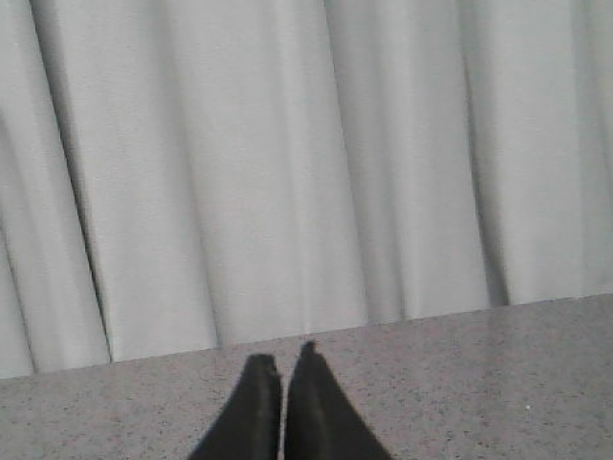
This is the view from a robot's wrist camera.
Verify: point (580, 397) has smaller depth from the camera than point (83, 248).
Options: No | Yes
Yes
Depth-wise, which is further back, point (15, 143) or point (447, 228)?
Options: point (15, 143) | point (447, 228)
point (447, 228)
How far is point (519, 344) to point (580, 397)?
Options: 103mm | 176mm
103mm
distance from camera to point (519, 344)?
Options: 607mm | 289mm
607mm
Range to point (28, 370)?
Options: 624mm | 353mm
624mm
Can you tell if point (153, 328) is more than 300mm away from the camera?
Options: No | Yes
Yes
